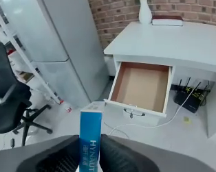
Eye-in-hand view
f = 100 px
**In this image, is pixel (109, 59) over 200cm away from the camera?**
no

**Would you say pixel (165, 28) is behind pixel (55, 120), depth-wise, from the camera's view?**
no

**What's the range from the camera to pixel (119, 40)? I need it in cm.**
The depth is 62.9cm.

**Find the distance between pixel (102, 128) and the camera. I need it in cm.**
Depth: 105.5cm.

